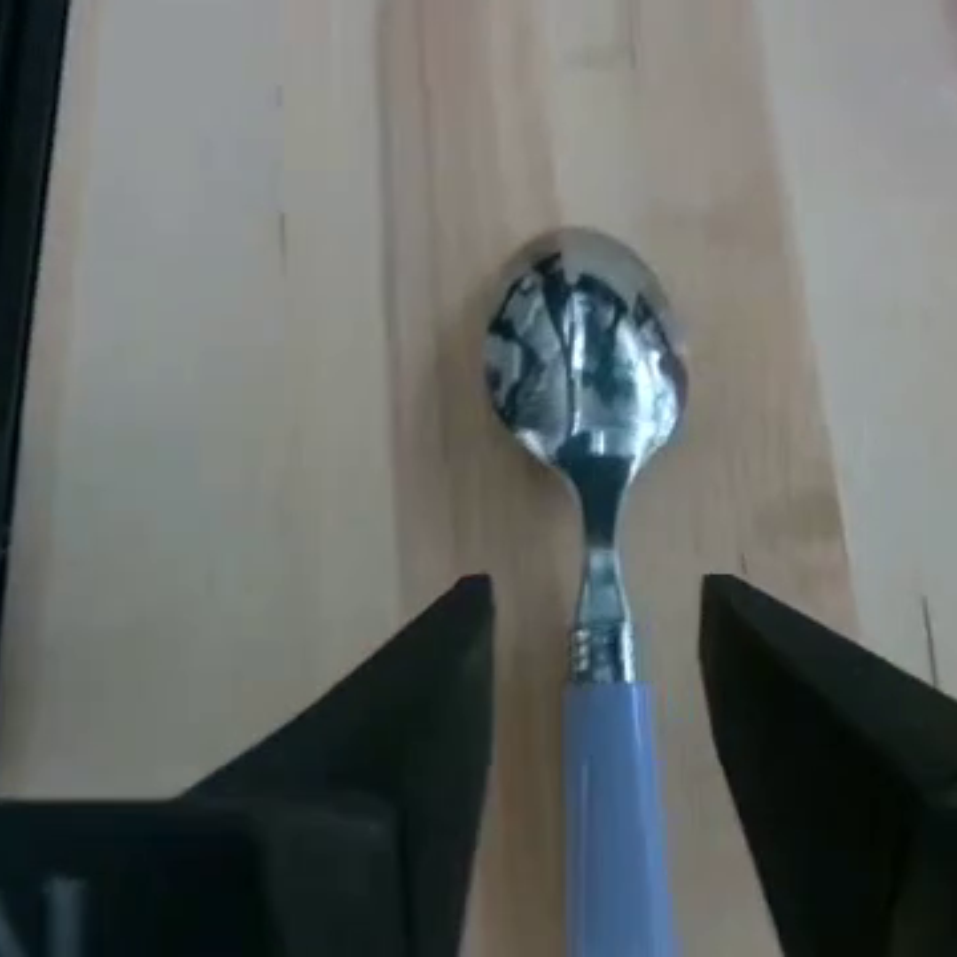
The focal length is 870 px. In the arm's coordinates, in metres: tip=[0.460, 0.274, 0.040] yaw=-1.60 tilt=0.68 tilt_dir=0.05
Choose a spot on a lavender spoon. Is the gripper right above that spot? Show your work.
Lavender spoon: pixel (594, 532)
Spot straight below the gripper: (614, 634)
Error right in the picture ≈ -0.002 m
Error up in the picture ≈ 0.015 m
Picture right, in the arm's axes = (cos(yaw), sin(yaw)) = (cos(-1.60), sin(-1.60)) = (-0.029, -1.000)
Picture up, in the arm's axes = (-sin(yaw), cos(yaw)) = (1.000, -0.029)
Move = error right × picture right + error up × picture up = -0.002 × (-0.029, -1.000) + 0.015 × (1.000, -0.029) = (0.015, 0.002) m
Target = tip + move = (0.460, 0.274) + (0.015, 0.002) = (0.475, 0.276) m
Distance to move = √(0.015² + 0.002²) = 0.015 m
Lined up (within 0.02 m)? 0.015 < 0.02, so yes
